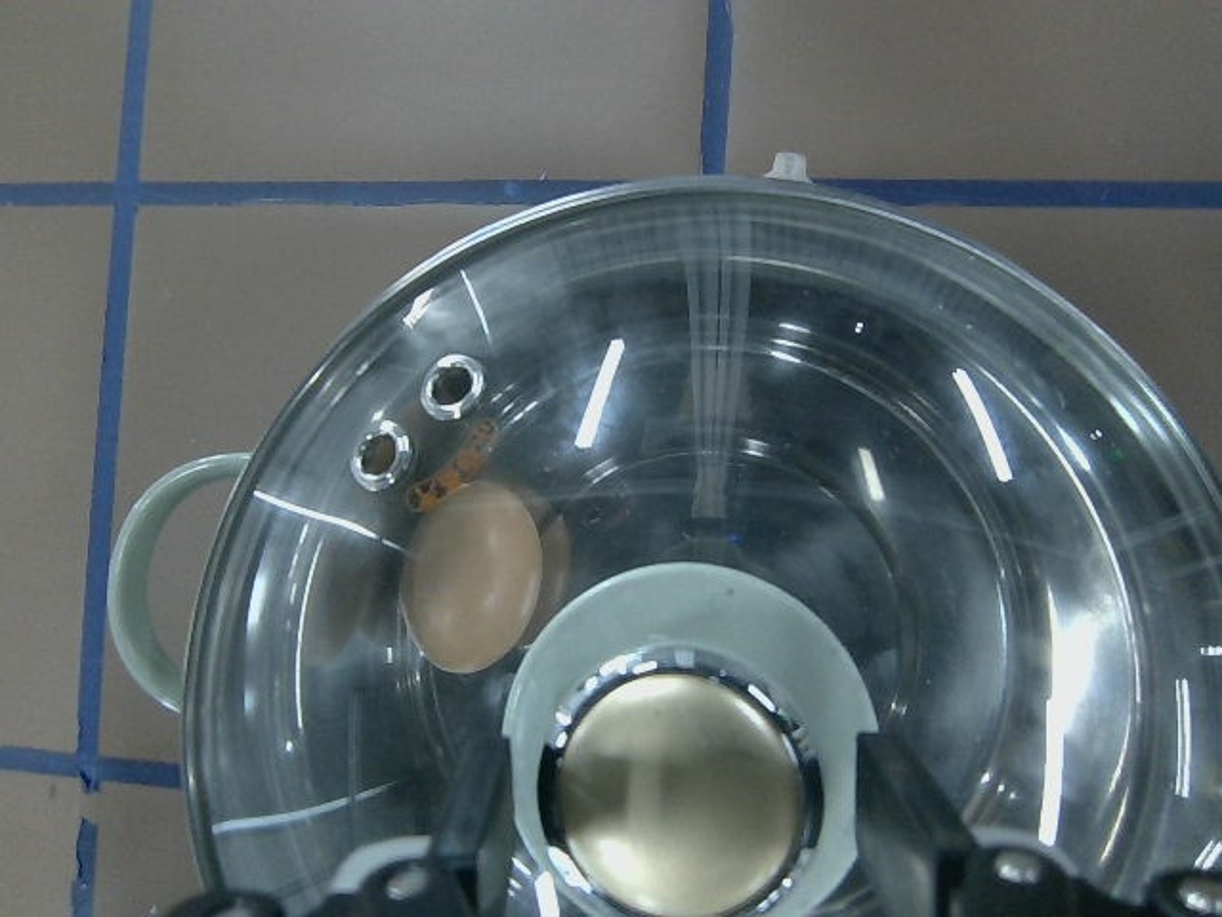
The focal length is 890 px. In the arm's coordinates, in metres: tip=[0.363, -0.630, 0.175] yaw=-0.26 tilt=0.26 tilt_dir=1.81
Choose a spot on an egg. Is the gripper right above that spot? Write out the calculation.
Egg: at (472, 574)
Going straight down, the gripper lands at: (680, 778)
Error right in the image ≈ -0.067 m
Error up in the image ≈ 0.036 m
Image right, in the arm's axes = (cos(yaw), sin(yaw)) = (cos(-0.26), sin(-0.26)) = (0.966, -0.257)
Image up, in the arm's axes = (-sin(yaw), cos(yaw)) = (0.257, 0.966)
Move = error right × image right + error up × image up = -0.067 × (0.966, -0.257) + 0.036 × (0.257, 0.966) = (-0.055, 0.052) m
New position = tip + move = (0.363, -0.630) + (-0.055, 0.052) = (0.308, -0.578) m
Length of the move = √((-0.055)² + 0.052²) = 0.076 m
Lined up (within 0.02 m)? 0.076 ≥ 0.02, so no
